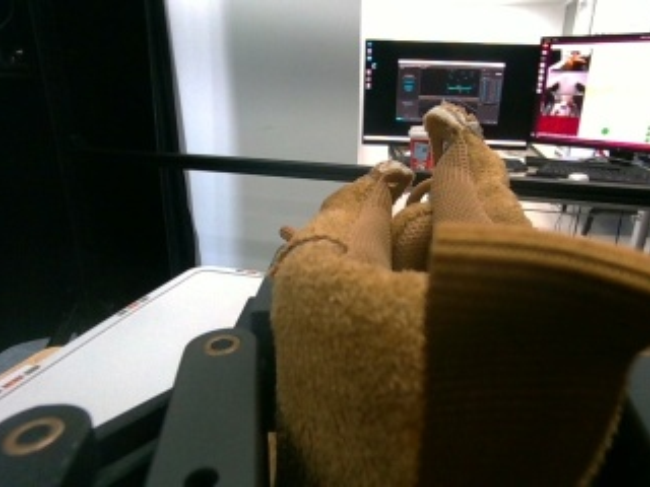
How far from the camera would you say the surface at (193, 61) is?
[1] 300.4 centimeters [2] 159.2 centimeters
2
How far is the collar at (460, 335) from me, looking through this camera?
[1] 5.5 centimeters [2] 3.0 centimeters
1
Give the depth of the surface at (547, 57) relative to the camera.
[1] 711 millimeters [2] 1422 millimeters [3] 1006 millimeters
2
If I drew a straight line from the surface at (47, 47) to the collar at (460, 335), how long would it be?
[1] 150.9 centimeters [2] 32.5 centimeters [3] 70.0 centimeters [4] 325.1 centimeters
1
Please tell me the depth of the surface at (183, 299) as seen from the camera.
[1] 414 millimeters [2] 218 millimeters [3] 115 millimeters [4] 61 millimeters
1
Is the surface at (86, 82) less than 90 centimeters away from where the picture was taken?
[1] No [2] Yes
1
